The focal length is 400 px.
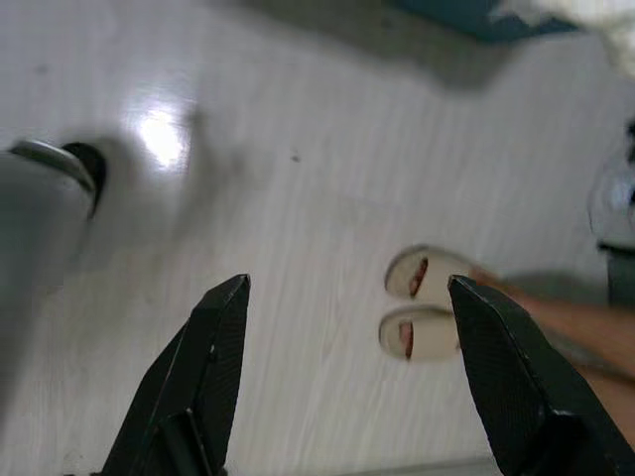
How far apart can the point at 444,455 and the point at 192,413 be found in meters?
0.964

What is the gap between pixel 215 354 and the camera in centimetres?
7.9

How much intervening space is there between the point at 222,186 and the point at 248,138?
0.082 metres

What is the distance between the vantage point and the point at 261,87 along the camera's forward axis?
57.9cm

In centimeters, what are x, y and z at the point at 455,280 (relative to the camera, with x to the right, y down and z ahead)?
(3.8, 1.3, 10.9)

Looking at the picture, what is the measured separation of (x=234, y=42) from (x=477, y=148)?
0.460 m

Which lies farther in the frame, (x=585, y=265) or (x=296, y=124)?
(x=585, y=265)

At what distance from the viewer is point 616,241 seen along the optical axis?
89.3cm

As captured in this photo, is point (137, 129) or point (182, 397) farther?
point (137, 129)

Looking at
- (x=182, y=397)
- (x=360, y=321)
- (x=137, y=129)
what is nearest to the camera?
(x=182, y=397)

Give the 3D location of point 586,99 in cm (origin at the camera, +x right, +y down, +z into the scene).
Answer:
(55.7, -27.6, 82.1)

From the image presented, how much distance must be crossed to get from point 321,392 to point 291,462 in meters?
0.155

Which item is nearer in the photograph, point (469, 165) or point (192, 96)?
point (192, 96)

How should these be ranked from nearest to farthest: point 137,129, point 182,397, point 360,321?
1. point 182,397
2. point 137,129
3. point 360,321

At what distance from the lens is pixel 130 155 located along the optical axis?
0.548 meters

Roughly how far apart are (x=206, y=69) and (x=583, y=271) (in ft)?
2.875

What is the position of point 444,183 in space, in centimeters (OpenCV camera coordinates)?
(22.8, -8.9, 71.8)

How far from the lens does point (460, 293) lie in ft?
0.346

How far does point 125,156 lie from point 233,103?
16.6 cm

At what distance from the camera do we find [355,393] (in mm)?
770

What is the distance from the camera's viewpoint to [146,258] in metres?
0.588

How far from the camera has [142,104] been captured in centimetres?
54.0

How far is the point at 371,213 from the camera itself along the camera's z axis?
2.243ft
